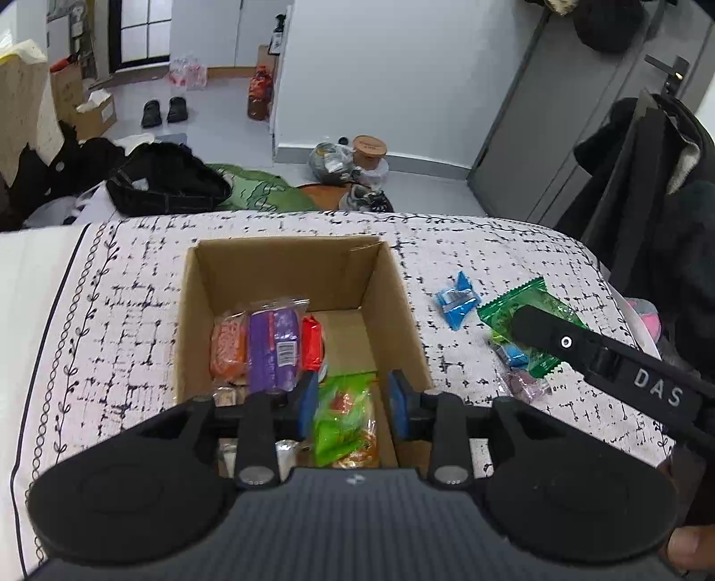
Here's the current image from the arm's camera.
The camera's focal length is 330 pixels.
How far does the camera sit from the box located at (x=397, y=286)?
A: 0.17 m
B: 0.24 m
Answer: B: 0.24 m
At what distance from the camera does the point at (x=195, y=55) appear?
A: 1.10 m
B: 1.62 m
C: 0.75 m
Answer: B: 1.62 m
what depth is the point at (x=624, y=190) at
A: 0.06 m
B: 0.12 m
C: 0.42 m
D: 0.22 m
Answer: C: 0.42 m
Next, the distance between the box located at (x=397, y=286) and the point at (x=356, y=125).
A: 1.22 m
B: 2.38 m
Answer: A: 1.22 m
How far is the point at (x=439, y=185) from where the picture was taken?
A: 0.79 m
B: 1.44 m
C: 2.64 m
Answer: B: 1.44 m
